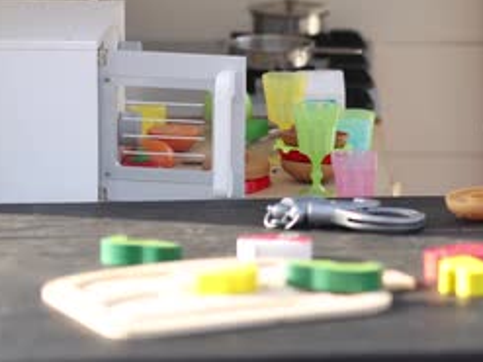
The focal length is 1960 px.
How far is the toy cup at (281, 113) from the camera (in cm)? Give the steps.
Edge pixels: (286, 71), (286, 143)
Real span ≈ 11.2 cm
Apparent span = 143 − 71 = 72 px
Depth = focal length × real span ÷ apparent span = 1960 × 11.2 ÷ 72 = 304.9 cm
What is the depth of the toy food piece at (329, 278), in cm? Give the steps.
Edge pixels: (286, 274), (383, 279)
Real span ≈ 9.4 cm
Apparent span = √((383 − 286)² + (279 − 274)²) = 97 px
Depth = focal length × real span ÷ apparent span = 1960 × 9.4 ÷ 97 = 189.9 cm
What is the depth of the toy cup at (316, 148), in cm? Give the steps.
Edge pixels: (332, 99), (313, 189)
Real span ≈ 13.6 cm
Apparent span = √((332 − 313)² + (189 − 99)²) = 92 px
Depth = focal length × real span ÷ apparent span = 1960 × 13.6 ÷ 92 = 289.7 cm
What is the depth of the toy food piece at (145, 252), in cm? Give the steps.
Edge pixels: (99, 252), (182, 248)
Real span ≈ 8.6 cm
Apparent span = √((182 − 99)² + (252 − 248)²) = 83 px
Depth = focal length × real span ÷ apparent span = 1960 × 8.6 ÷ 83 = 203.1 cm
